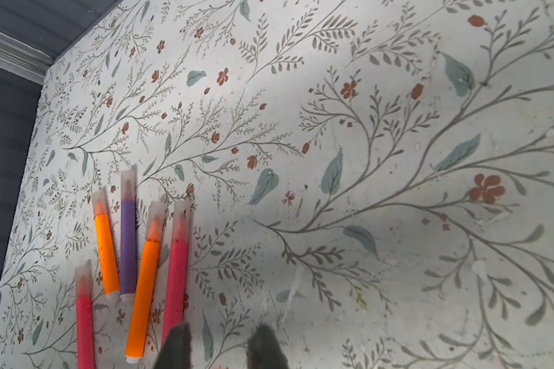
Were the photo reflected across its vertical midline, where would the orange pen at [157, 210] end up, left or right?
Right.
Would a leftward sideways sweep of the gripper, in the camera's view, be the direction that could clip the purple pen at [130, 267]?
Yes.
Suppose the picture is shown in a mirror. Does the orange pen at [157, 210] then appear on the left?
No.
